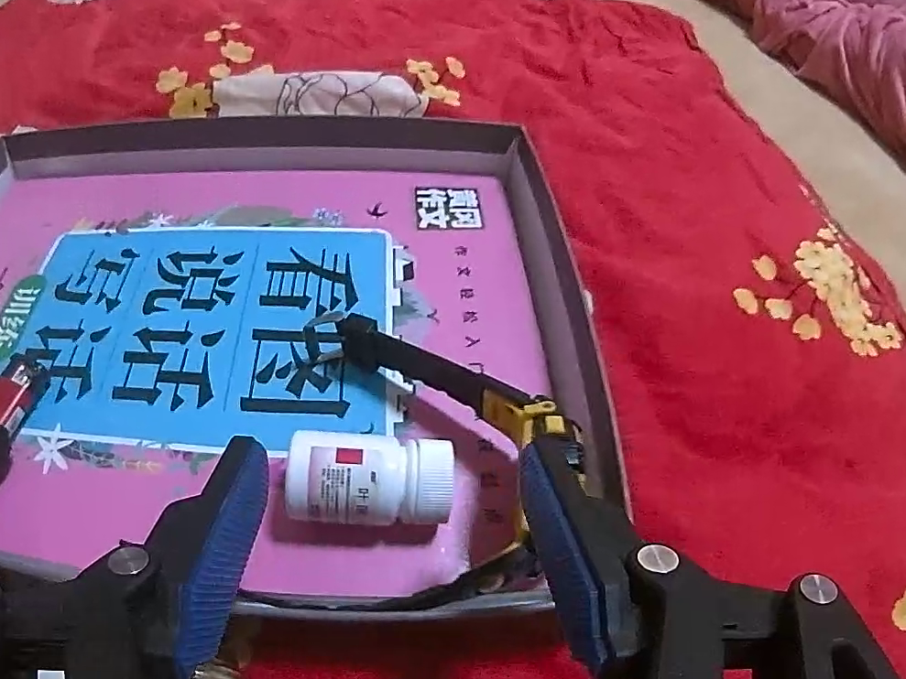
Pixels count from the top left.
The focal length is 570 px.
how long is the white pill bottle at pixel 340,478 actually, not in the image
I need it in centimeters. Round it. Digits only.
5

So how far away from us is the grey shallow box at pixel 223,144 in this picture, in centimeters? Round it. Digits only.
28

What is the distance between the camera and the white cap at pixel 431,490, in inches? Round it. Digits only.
6

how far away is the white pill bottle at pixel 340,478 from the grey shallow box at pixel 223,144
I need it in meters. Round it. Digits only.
0.20

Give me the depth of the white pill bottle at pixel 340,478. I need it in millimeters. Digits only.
146

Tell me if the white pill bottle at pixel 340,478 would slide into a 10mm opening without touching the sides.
No.

